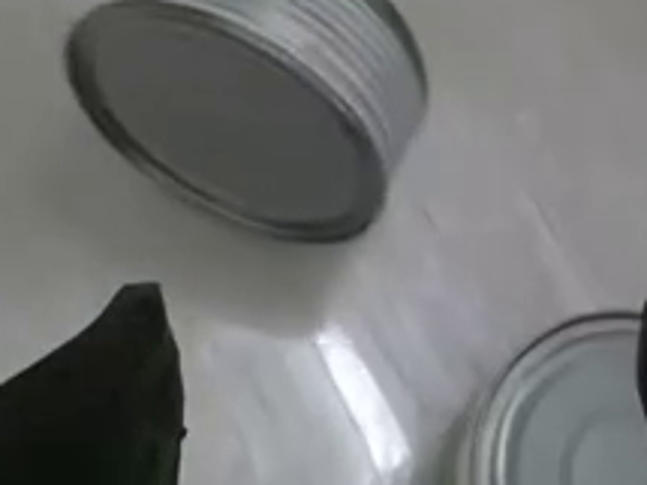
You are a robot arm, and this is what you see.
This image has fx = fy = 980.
Operator: distance from camera to pixel (558, 221) in cm?
Robot: 29.8cm from the camera.
Operator: Say the depth of pixel (492, 88). [cm]
Robot: The camera is 31.3cm from pixel (492, 88).
Operator: Does pixel (603, 420) fall at a range of less than 20cm from the camera? Write 1 for yes and 0 for no.
Robot: 0
Operator: whats closer to the camera pixel (151, 396) or pixel (233, 405)
Robot: Closer: pixel (151, 396)
Operator: Compared with pixel (317, 191), is pixel (473, 167) farther from the camera? Write 1 for yes and 0 for no.
Robot: 1
